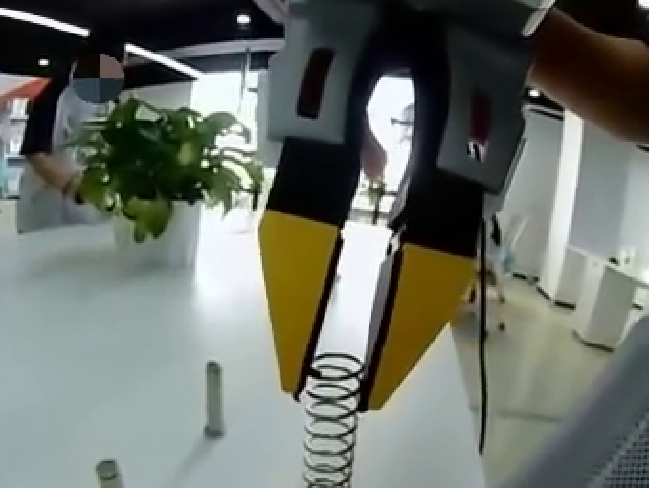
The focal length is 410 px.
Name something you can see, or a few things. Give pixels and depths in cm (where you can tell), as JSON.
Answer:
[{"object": "spring", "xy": [330, 456]}, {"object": "pin", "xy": [213, 397], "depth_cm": 25.8}]

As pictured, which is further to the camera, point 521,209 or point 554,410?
point 521,209

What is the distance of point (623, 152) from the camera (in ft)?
12.772

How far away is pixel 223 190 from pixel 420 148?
68.4 centimetres

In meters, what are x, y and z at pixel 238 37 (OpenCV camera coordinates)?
(-1.102, -2.803, 4.830)

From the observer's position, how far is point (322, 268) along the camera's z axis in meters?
0.102

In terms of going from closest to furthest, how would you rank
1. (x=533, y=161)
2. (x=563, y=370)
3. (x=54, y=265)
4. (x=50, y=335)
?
(x=50, y=335), (x=54, y=265), (x=563, y=370), (x=533, y=161)

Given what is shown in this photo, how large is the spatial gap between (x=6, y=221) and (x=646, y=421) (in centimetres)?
317.3

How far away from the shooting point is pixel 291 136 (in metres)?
0.109

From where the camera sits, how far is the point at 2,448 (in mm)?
191

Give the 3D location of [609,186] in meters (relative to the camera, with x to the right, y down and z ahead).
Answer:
(3.355, -0.866, 3.952)

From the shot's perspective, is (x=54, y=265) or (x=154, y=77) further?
(x=154, y=77)

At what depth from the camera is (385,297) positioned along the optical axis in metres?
0.104

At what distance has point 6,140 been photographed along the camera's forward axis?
2823 millimetres

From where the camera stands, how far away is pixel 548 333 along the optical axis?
3249mm

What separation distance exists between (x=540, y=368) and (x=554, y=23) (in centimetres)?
283.6

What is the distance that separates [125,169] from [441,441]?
63.3 cm

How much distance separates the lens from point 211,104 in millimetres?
5270
